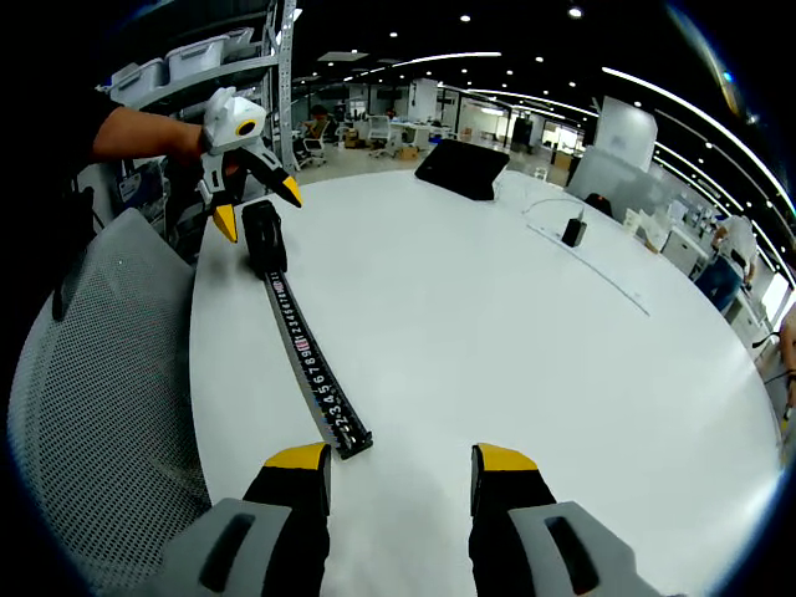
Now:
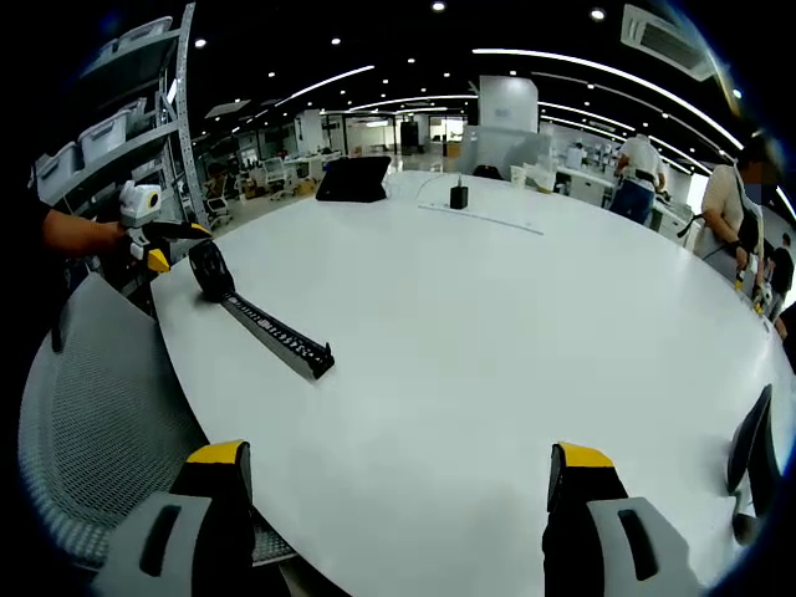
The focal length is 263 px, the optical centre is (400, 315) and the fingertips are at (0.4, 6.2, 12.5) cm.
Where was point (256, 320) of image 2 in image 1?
[292, 326]
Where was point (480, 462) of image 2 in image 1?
out of view
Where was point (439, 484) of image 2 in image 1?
out of view
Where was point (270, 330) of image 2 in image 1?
[302, 352]
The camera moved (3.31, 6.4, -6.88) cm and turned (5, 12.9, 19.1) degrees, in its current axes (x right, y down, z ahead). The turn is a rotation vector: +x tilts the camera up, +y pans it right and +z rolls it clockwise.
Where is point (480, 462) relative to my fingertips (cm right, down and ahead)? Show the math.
Match in image 1: out of view, so can't triangulate
Depth: about 15.1 cm
Right of the camera: about 5.4 cm
Down from the camera: about 9.8 cm
Offset = (right, down, depth) - fingertips = (5.4, 9.8, 15.1) - (0.4, 6.2, 12.5) = (5.0, 3.6, 2.6) cm
Between the fingers? no
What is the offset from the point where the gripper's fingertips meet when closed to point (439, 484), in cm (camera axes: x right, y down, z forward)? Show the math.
Match in image 1: out of view, so can't triangulate
Depth: about 14.1 cm
Right of the camera: about 2.5 cm
Down from the camera: about 10.7 cm
Offset = (right, down, depth) - fingertips = (2.5, 10.7, 14.1) - (0.4, 6.2, 12.5) = (2.1, 4.5, 1.6) cm
Between the fingers? no
